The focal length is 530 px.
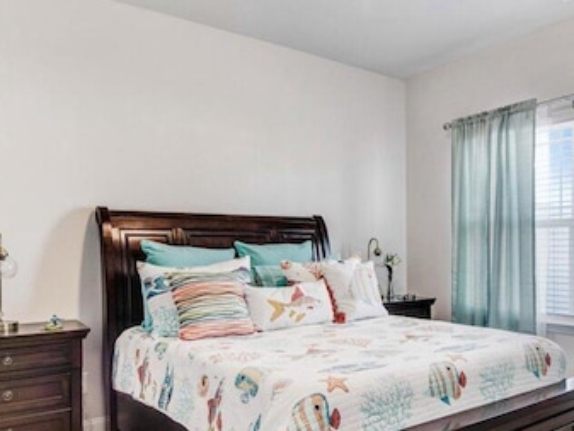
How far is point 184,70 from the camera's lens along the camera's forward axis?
3886 millimetres

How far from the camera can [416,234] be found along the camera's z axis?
4.73 meters

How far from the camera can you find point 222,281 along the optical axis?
2.93 metres

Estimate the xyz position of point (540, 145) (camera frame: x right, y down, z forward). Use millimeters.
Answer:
(1850, -510, 3708)

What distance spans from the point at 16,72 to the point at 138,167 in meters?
0.83

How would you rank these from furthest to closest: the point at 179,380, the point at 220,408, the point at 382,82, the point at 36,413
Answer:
the point at 382,82 → the point at 36,413 → the point at 179,380 → the point at 220,408

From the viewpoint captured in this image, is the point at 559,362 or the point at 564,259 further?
the point at 564,259

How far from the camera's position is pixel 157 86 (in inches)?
149

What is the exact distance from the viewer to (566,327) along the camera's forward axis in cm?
344

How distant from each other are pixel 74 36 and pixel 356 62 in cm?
214

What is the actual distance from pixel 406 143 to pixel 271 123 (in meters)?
1.41

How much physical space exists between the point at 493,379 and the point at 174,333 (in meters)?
1.60

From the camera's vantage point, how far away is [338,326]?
3.01 m

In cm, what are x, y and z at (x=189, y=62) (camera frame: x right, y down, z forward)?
(-65, -105, 391)

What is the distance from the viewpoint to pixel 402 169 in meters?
4.89

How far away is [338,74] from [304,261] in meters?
1.78

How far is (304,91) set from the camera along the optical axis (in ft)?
14.4

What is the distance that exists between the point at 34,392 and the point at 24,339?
0.28 meters

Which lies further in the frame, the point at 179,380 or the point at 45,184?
the point at 45,184

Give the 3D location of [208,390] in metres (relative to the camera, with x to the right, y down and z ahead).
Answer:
(-0.31, 0.70, 2.11)

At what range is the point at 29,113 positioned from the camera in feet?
11.1

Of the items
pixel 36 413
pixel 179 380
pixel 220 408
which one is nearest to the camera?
pixel 220 408

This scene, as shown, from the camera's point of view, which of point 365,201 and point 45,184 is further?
point 365,201
